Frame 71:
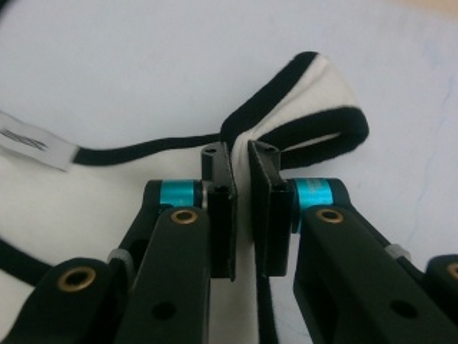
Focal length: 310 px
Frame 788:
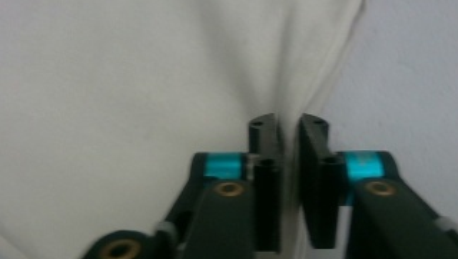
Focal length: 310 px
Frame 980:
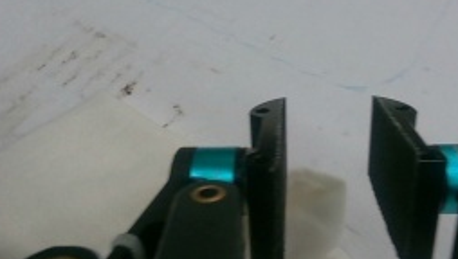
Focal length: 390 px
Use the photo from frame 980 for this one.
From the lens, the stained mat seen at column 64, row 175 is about 7 inches away.
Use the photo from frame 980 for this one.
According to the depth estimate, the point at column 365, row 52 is 8 inches from the camera.
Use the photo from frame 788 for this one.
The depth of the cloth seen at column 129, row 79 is 6 inches.
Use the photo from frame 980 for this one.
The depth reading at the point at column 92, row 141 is 8 inches.
